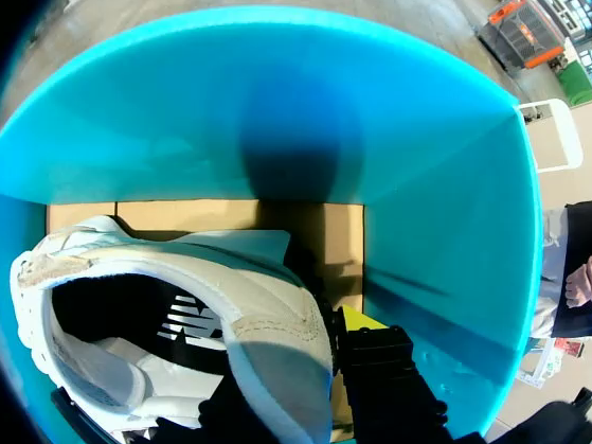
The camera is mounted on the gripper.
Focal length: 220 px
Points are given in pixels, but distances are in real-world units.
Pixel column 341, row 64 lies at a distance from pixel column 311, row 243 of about 0.13 m.
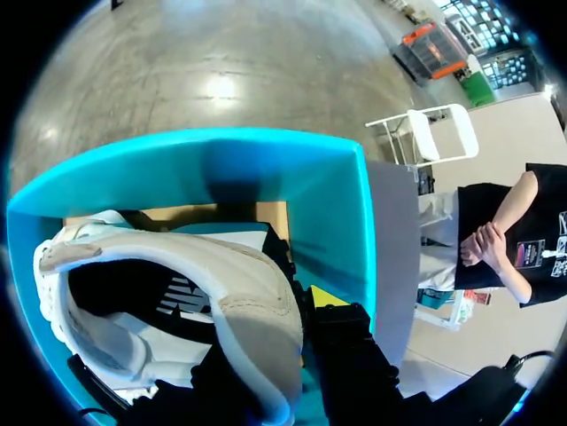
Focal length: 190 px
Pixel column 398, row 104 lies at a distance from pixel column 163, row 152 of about 2.38 m.
